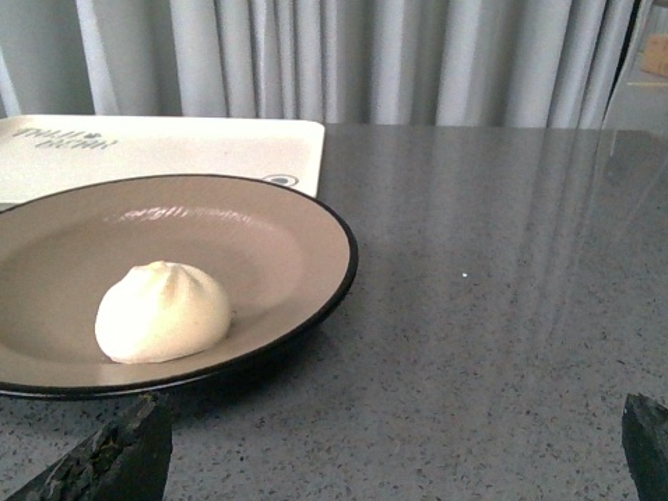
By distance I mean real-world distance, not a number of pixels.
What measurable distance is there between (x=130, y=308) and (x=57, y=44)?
62.7 centimetres

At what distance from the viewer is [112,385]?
20.0cm

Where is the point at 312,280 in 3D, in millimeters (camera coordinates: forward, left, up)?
(285, 11, -16)

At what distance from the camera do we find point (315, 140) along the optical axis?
2.108ft

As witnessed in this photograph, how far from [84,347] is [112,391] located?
0.291ft

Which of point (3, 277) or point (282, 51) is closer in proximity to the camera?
point (3, 277)

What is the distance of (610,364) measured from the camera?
11.51 inches

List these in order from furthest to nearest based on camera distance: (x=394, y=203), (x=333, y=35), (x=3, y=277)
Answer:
(x=333, y=35)
(x=394, y=203)
(x=3, y=277)

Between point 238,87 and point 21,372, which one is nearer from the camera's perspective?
point 21,372

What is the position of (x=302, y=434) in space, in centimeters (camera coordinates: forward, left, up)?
(24.4, 1.4, -8.2)

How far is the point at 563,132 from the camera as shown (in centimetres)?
71.9

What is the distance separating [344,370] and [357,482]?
0.072 meters

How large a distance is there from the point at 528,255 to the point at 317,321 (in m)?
0.224

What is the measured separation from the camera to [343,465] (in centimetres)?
22.9

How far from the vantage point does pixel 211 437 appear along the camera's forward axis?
242 mm

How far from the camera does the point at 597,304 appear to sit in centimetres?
34.8

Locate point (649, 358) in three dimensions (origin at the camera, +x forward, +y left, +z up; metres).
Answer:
(0.298, -0.173, -0.059)

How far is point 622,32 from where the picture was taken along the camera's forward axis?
68.3 cm

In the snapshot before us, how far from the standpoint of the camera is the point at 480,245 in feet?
1.381

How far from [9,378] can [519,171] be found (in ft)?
1.658

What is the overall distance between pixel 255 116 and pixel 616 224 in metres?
0.464

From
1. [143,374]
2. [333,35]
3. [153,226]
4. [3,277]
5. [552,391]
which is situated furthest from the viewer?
[333,35]

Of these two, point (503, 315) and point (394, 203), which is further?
point (394, 203)
